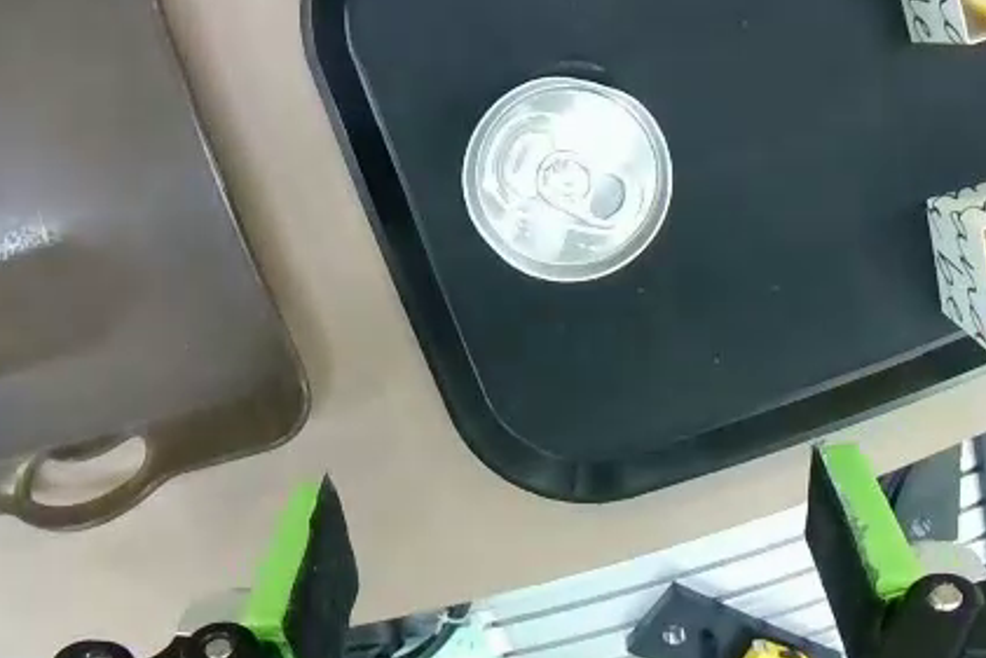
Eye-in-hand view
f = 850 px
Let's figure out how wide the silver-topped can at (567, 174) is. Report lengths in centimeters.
about 5.1cm
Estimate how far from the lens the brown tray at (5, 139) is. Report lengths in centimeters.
about 32.5cm
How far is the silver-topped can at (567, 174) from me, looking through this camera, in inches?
about 8.1in
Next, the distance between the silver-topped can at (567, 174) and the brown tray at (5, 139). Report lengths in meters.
about 0.280m
